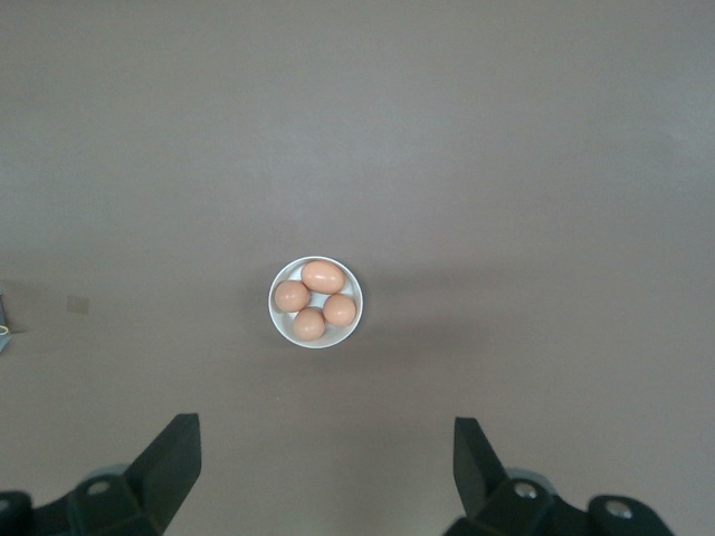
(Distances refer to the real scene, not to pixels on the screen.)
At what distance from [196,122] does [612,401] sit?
699 mm

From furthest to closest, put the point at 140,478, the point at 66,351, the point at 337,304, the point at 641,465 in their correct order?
the point at 641,465 > the point at 66,351 > the point at 337,304 > the point at 140,478

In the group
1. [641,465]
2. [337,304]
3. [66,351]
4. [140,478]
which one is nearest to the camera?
[140,478]

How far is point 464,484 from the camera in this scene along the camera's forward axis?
0.437 ft

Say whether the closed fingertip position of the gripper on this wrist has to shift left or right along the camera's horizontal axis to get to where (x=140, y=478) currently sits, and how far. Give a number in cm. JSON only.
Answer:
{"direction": "left", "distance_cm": 4.7}

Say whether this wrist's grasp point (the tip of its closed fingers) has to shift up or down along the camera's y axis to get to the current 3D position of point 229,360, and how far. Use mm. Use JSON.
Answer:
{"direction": "down", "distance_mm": 67}

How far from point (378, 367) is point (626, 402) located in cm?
36.6

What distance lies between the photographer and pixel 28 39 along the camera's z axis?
544 millimetres

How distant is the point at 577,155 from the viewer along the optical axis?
0.576 metres

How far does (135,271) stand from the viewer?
58.5 cm

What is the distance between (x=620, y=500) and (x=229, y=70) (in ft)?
1.955

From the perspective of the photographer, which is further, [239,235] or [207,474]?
[207,474]

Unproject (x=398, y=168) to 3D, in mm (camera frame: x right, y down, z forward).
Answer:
(50, -135, 574)

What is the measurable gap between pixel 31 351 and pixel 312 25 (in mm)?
584

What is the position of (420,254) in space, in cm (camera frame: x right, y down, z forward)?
(8.2, -2.1, 59.0)

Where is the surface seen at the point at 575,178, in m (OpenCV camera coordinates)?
(0.291, -0.124, 0.579)

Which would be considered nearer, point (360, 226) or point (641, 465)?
point (360, 226)

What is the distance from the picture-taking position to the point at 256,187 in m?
0.574

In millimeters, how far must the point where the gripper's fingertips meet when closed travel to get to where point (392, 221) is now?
441

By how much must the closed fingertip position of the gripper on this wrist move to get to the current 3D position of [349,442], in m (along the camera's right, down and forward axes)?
(-0.005, 0.191, 0.460)

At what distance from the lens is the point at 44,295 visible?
0.586m

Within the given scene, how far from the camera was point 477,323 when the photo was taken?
1.981 ft

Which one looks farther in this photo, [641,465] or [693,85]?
[641,465]

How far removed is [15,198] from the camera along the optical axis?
0.569 meters

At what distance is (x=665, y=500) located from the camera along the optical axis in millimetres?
643

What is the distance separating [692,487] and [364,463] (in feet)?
1.611

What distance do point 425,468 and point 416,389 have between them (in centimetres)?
12.4
